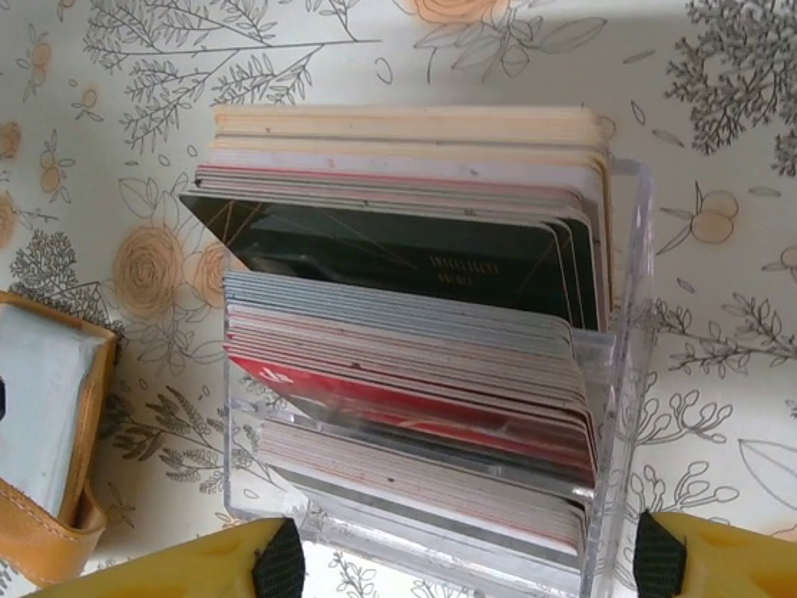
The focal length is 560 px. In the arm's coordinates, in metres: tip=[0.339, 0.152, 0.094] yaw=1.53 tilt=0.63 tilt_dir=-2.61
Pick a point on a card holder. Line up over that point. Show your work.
Card holder: at (46, 547)
Where the gripper would land: (519, 501)
Offset right in the image ~ -0.188 m
Offset up in the image ~ -0.035 m
Image right, in the arm's axes = (cos(yaw), sin(yaw)) = (cos(1.53), sin(1.53)) = (0.041, 0.999)
Image up, in the arm's axes = (-sin(yaw), cos(yaw)) = (-0.999, 0.041)
Move = offset right * image right + offset up * image up = -0.188 * (0.041, 0.999) + (-0.035) * (-0.999, 0.041) = (0.027, -0.189) m
Goal = tip + move = (0.339, 0.152) + (0.027, -0.189) = (0.366, -0.037) m
Length of the move = sqrt(0.027**2 + (-0.189)**2) = 0.191 m
Lined up before the move (within 0.02 m)? 0.191 >= 0.02, so no
